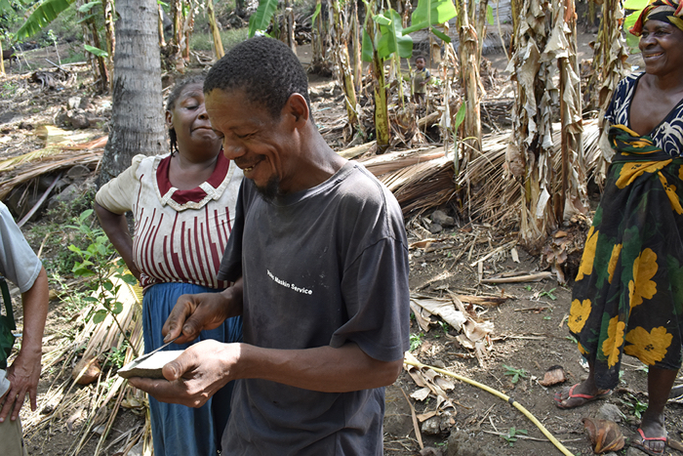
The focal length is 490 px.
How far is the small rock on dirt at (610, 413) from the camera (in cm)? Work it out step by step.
Opposite edges: (598, 410), (626, 417)
Real size: about 15.0 cm
Size in the image = sqrt((626 - 598)^2 + (417 - 410)^2) = 29 px
Depth = focal length * real size / size in the image = 490 * 15.0 / 29 = 253.4 cm
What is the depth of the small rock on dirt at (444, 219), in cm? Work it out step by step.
Opposite edges: (431, 214), (455, 224)
Real size: about 25.5 cm
Size in the image = sqrt((455 - 431)^2 + (224 - 214)^2) = 26 px
Depth = focal length * real size / size in the image = 490 * 25.5 / 26 = 480.6 cm
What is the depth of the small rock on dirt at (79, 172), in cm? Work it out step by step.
Opposite edges: (66, 174), (90, 170)
Real size: about 30.2 cm
Size in the image = sqrt((90 - 66)^2 + (174 - 170)^2) = 24 px
Depth = focal length * real size / size in the image = 490 * 30.2 / 24 = 616.6 cm
